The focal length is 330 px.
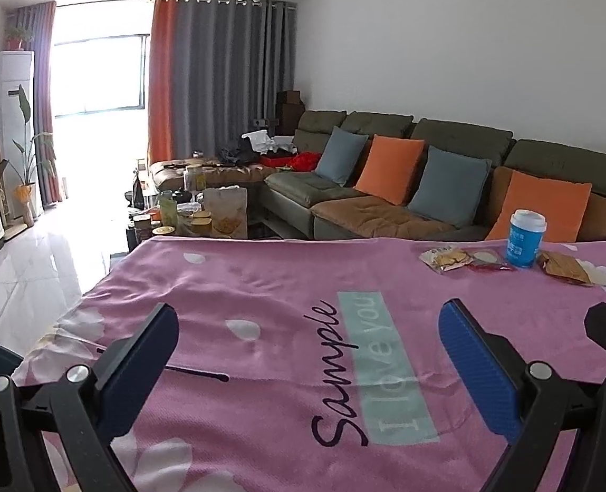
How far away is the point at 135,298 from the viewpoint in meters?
0.303

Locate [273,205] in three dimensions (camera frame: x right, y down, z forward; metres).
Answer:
(-0.210, -0.289, 2.291)

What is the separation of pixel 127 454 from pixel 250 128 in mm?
3885

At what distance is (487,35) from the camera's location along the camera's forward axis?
1.416 metres

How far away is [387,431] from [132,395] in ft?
0.562

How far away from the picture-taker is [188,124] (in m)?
3.321

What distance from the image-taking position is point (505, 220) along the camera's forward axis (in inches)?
48.90

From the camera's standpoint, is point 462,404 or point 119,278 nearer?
point 462,404

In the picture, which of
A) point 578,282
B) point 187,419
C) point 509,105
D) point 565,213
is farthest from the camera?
point 509,105

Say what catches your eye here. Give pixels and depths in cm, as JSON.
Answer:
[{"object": "thin dark stick", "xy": [195, 372], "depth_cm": 22.7}]

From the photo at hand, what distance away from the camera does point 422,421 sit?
0.190m

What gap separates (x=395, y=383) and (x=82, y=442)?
22.4cm

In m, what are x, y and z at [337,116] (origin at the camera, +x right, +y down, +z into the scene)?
(0.303, -1.119, 2.652)

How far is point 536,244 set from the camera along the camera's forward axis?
37.4cm

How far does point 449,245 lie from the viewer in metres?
0.446

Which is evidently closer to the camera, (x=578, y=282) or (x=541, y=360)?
(x=541, y=360)

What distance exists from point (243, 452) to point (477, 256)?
0.389 m

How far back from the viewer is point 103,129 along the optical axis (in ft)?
10.115
